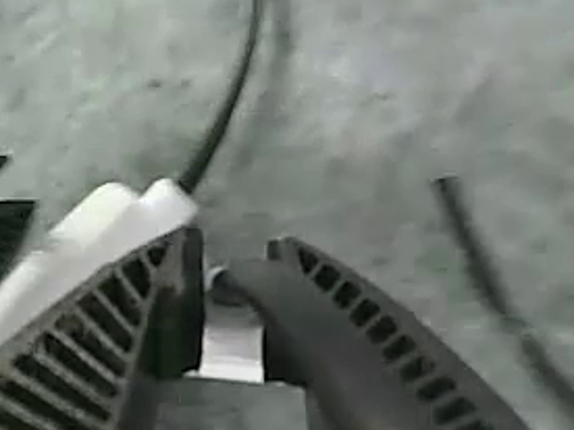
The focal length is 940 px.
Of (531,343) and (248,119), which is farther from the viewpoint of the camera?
(248,119)

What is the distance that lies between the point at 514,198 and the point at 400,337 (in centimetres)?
11.5

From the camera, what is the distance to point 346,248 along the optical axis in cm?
21.8

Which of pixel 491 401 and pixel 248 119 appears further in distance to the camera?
pixel 248 119

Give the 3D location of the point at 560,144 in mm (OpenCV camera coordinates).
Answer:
(63, -16, 215)

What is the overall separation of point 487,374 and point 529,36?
81mm

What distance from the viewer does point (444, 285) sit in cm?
21.1

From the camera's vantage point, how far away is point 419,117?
0.223 m

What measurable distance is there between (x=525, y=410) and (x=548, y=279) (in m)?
0.028

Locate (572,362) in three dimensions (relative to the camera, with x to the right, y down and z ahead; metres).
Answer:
(0.060, 0.031, 0.202)

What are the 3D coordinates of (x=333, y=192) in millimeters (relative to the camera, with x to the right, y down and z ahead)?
(11, -5, 222)

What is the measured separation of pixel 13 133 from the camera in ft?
0.794

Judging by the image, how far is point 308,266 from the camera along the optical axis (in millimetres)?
126

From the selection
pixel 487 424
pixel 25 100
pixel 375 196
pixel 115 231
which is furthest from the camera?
pixel 25 100

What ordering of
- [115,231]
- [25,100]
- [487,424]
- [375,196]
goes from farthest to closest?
[25,100] > [375,196] > [115,231] > [487,424]

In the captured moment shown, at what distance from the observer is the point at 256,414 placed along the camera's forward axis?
21.1cm

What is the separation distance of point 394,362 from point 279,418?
0.359 ft

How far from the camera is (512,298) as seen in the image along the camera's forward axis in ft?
0.681

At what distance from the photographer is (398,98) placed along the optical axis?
0.225 metres

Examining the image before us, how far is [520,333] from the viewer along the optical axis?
20.5cm

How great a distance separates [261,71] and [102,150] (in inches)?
1.75

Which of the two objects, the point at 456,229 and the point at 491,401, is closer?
the point at 491,401
